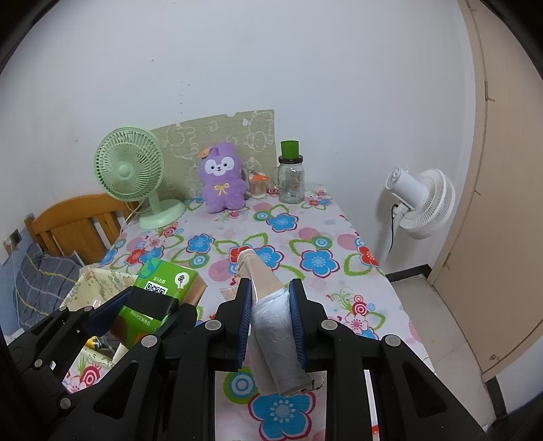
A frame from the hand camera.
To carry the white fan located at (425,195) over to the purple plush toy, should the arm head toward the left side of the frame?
yes

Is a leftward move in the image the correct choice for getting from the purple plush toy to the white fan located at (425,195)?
no

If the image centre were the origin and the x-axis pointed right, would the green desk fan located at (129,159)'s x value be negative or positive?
negative

